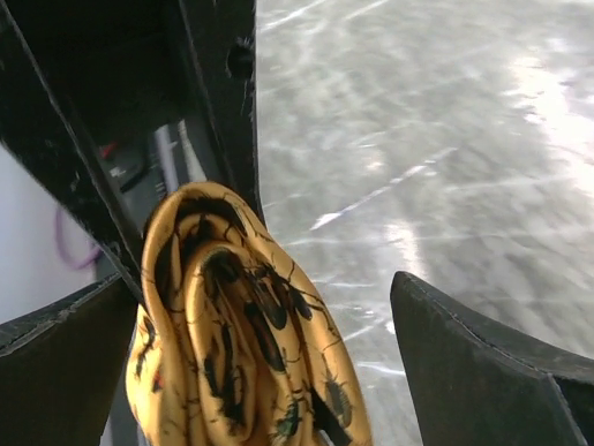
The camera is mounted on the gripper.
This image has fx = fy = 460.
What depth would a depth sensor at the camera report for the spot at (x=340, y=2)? 0.356 m.
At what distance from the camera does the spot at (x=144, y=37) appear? 0.127 m.
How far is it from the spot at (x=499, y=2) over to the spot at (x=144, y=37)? 0.241 m.
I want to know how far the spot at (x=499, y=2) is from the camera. 0.280 m.
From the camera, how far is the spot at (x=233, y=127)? 0.124 m.
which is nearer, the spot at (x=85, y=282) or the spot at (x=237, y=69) The spot at (x=237, y=69).
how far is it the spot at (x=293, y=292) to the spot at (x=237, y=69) 0.061 m.
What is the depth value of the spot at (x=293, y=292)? 0.125 m.
